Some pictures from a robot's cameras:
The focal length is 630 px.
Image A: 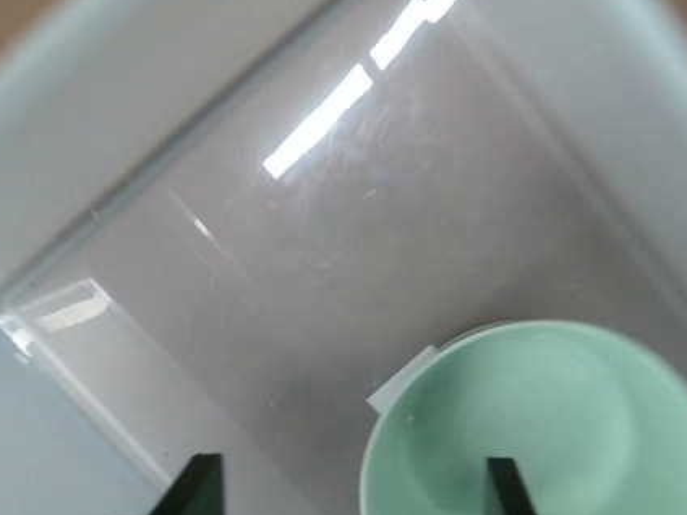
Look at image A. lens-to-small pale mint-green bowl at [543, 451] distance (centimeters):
25.2
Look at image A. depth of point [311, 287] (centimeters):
25.0
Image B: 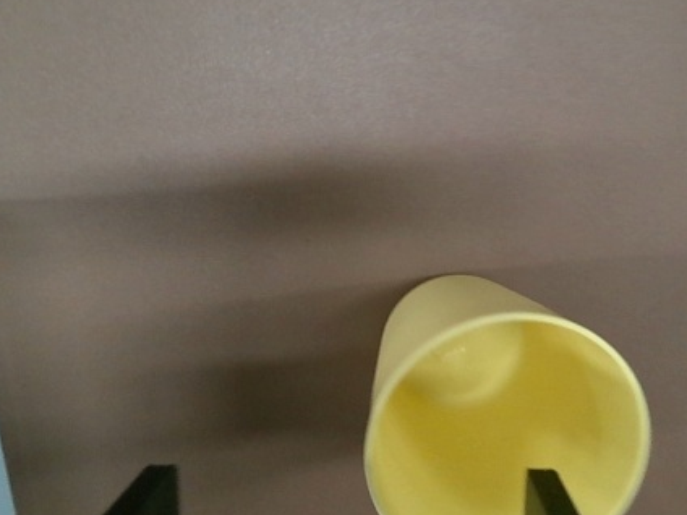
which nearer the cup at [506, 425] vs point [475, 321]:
point [475, 321]
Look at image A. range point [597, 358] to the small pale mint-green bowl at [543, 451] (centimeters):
4.6
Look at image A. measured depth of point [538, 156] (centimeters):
23.5
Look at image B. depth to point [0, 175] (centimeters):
23.2
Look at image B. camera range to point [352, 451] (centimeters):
25.8
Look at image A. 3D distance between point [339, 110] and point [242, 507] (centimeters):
16.7
